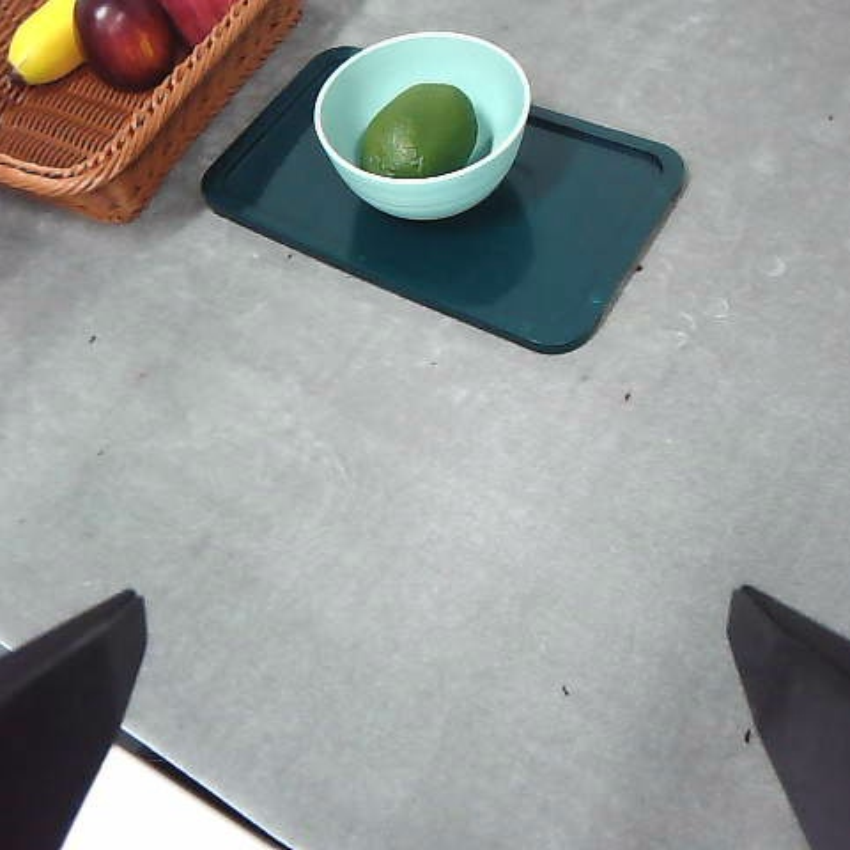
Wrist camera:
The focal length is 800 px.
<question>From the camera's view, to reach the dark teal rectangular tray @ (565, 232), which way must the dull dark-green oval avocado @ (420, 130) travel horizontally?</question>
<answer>Right</answer>
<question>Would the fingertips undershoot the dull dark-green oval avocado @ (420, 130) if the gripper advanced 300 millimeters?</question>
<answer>Yes</answer>
